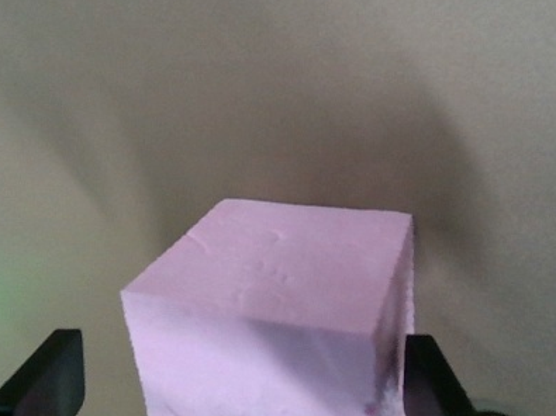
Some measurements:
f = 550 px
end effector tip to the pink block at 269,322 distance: 5.4 centimetres
